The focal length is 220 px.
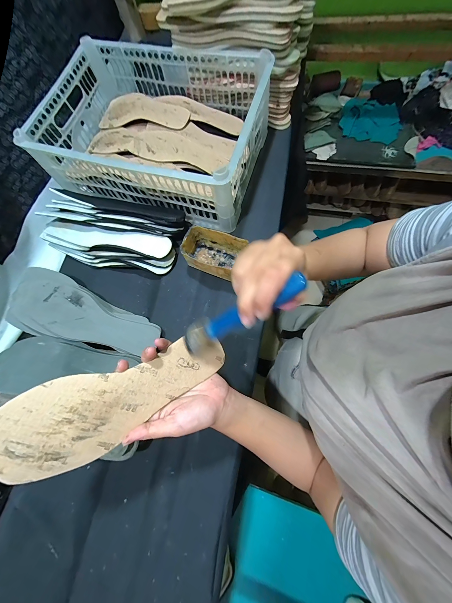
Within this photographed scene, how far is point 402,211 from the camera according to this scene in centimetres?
111.1

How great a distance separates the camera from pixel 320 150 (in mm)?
829

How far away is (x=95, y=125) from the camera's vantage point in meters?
0.55

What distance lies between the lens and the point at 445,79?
2.498 ft

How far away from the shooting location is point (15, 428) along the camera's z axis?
0.20 metres

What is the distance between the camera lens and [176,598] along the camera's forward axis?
1.061ft

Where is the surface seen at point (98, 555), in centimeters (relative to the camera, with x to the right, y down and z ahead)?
(-20.4, 40.6, 35.1)

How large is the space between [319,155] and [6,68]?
35.65 inches

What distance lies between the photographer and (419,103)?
31.43 inches

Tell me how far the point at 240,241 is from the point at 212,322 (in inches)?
6.51

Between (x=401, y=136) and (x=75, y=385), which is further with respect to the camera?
(x=401, y=136)

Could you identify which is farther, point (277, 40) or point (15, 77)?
point (15, 77)

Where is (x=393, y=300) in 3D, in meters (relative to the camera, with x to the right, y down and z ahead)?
(0.164, -0.001, 0.214)

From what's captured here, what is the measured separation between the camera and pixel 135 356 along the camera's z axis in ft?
1.31

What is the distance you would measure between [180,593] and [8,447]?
352mm

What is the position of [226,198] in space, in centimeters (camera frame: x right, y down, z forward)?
(0.0, -18.6, 39.8)

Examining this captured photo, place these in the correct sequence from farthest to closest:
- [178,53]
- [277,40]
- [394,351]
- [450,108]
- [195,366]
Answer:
1. [450,108]
2. [178,53]
3. [277,40]
4. [195,366]
5. [394,351]

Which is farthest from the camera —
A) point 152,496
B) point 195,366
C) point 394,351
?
point 152,496

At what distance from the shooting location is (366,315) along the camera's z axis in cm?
22.7

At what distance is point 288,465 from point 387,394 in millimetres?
182

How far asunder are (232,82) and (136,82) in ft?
0.80

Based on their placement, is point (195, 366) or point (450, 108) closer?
point (195, 366)

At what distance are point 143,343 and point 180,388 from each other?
19.5cm
